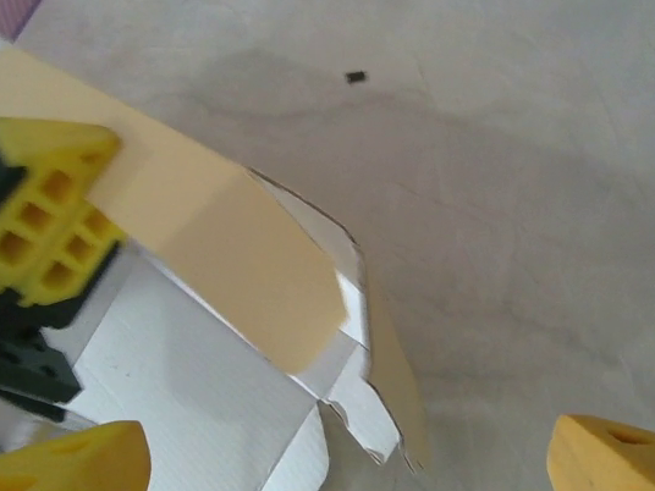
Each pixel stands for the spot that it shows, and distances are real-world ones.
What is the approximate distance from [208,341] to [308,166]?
0.131 m

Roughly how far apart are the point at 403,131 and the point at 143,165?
0.170 metres

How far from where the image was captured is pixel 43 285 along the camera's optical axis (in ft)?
0.534

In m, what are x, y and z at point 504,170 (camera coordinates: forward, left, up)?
(0.251, -0.093, 0.040)

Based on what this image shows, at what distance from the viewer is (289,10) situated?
37.0 centimetres

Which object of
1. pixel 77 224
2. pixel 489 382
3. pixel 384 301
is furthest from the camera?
pixel 384 301

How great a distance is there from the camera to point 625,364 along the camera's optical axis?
199 mm

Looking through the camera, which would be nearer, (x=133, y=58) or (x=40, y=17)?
(x=133, y=58)

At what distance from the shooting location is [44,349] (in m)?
0.183

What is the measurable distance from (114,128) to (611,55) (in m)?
0.238

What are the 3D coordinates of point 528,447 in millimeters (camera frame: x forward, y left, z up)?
(207, -90, -90)

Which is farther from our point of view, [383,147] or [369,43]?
[369,43]

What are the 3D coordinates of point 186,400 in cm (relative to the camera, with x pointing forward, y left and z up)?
(30.5, 9.0, -9.9)

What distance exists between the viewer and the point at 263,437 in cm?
27.0

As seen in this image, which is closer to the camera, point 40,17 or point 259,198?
point 259,198

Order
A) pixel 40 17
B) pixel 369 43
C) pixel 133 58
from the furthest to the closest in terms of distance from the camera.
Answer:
pixel 40 17
pixel 133 58
pixel 369 43

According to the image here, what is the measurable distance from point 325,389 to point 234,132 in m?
0.202

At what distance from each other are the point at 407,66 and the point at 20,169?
0.747ft

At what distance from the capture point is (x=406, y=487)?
0.226 meters

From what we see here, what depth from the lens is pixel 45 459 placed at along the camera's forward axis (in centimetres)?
7.5

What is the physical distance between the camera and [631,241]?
0.212 m

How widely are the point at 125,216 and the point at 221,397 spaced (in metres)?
0.173

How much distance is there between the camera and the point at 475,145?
0.263 meters
